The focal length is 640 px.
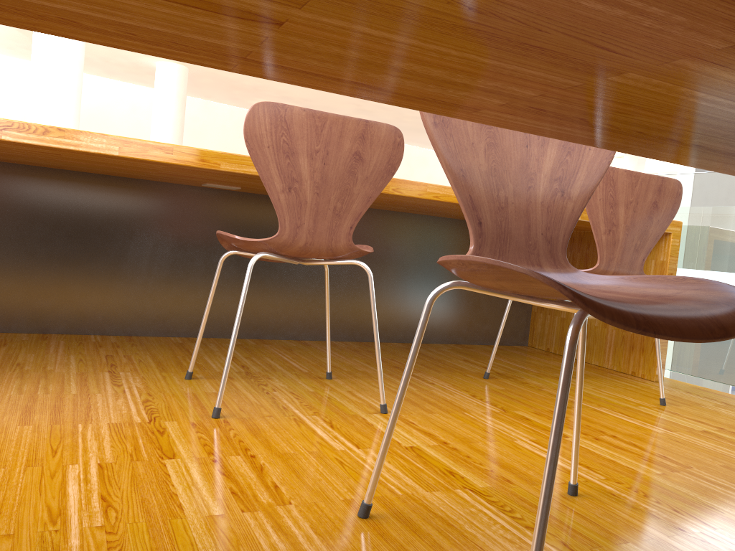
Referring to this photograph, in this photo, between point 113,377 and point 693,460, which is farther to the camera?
point 113,377

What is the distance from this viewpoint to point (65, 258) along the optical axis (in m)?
2.15

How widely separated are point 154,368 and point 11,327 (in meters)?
0.66

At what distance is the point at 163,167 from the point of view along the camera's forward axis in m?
1.70

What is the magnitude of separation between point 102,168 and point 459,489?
147 cm

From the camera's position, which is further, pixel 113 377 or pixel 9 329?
pixel 9 329

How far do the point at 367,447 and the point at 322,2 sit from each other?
1.01 m

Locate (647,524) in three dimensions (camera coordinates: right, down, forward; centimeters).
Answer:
(45, 40, 102)

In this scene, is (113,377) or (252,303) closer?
(113,377)

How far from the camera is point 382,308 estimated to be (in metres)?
2.68

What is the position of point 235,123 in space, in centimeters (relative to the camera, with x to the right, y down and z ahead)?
(-221, -254, 1067)

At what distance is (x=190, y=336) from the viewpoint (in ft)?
7.72

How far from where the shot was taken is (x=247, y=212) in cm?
241

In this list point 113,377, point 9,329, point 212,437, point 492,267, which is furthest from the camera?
point 9,329

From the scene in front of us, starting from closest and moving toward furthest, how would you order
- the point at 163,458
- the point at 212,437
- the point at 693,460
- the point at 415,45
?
the point at 415,45, the point at 163,458, the point at 212,437, the point at 693,460

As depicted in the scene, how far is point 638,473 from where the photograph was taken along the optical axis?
1279 mm

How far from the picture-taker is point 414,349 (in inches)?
36.5

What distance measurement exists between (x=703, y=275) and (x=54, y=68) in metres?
5.44

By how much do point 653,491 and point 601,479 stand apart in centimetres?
9

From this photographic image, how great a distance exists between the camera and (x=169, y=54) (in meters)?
0.57

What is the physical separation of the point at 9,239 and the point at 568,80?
205 centimetres

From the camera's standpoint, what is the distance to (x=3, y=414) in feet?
4.14

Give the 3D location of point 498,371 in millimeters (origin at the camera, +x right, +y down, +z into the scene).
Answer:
(467, 344, 2269)
